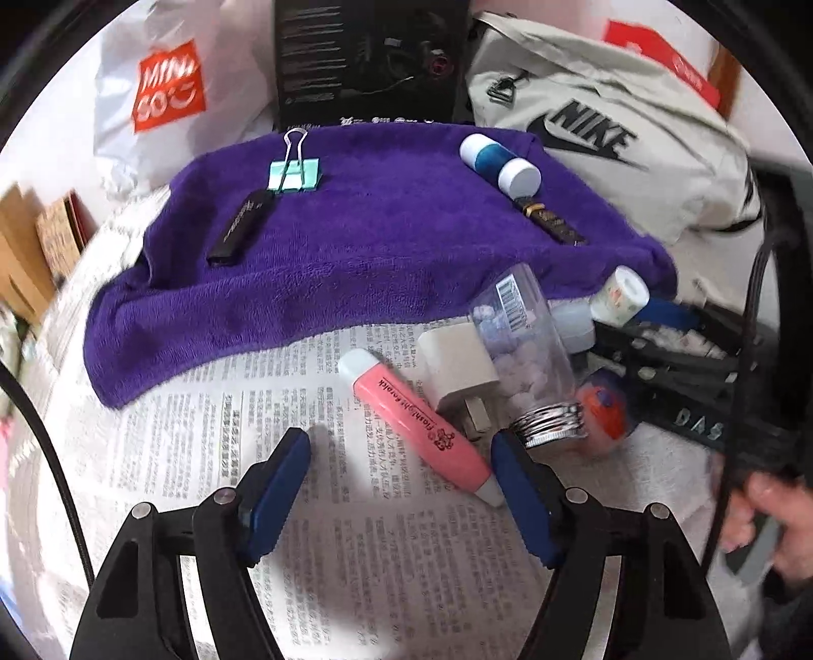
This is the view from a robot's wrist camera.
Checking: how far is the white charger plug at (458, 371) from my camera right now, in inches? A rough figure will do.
5 inches
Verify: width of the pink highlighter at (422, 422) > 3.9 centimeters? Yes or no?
no
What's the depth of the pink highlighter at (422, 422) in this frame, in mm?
116 millimeters
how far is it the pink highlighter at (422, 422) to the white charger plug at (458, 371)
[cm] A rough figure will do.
2 centimeters
